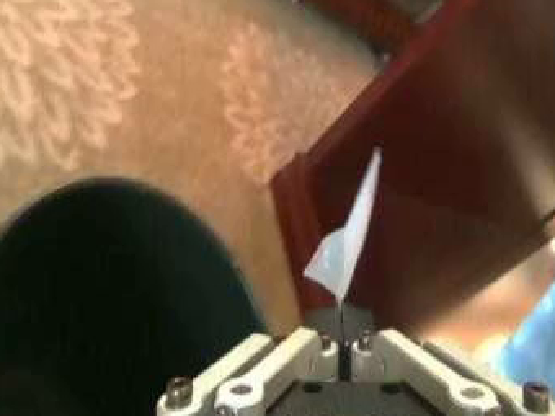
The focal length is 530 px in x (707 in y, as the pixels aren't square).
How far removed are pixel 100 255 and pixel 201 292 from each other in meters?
0.08

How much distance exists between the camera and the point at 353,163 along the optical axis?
837mm

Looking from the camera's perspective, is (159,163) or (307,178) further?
(307,178)

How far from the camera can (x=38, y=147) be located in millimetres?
651

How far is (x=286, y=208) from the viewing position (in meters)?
0.88

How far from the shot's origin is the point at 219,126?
2.913ft

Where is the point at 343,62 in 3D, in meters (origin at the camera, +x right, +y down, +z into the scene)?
(0.163, -0.268, 1.281)

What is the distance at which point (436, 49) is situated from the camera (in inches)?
28.44

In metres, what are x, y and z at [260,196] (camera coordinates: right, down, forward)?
(-0.027, -0.016, 0.887)

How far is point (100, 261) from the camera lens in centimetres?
44.3

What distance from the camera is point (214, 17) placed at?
1.00m

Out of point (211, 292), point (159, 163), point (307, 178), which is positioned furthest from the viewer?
point (307, 178)

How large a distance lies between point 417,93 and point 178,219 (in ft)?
1.56

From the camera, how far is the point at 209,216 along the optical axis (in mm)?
795

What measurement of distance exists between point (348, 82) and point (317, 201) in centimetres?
47.2

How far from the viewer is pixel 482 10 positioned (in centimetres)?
69.1

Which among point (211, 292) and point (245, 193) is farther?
point (245, 193)

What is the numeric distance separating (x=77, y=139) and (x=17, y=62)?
0.330ft

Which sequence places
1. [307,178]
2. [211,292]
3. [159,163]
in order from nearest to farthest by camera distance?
[211,292]
[159,163]
[307,178]

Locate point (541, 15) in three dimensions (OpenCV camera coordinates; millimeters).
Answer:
(377, -206, 721)

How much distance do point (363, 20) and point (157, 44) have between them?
542 millimetres

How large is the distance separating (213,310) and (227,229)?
36.3 cm
